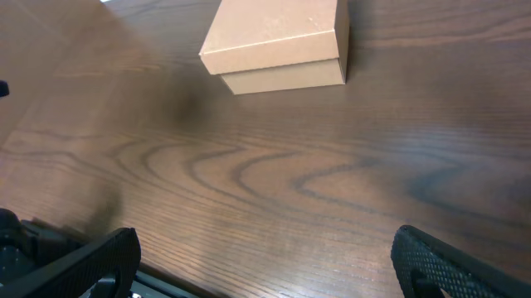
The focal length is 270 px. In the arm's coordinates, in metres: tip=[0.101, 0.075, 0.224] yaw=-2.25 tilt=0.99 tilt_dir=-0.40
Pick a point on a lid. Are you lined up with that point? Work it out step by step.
Lid: pixel (268, 33)
Going straight down, the gripper lands at: (352, 280)
Offset right in the image ≈ -0.048 m
Offset up in the image ≈ 0.287 m
Image right, in the arm's axes = (cos(yaw), sin(yaw)) = (cos(-2.25), sin(-2.25)) = (-0.628, -0.778)
Image up, in the arm's axes = (-sin(yaw), cos(yaw)) = (0.778, -0.628)
Move = offset right × image right + offset up × image up = -0.048 × (-0.628, -0.778) + 0.287 × (0.778, -0.628) = (0.253, -0.143) m
Target = tip + move = (0.101, 0.075) + (0.253, -0.143) = (0.354, -0.068) m
Length of the move = √(0.253² + (-0.143)²) = 0.291 m
Lined up (within 0.02 m)? 0.291 ≥ 0.02, so no
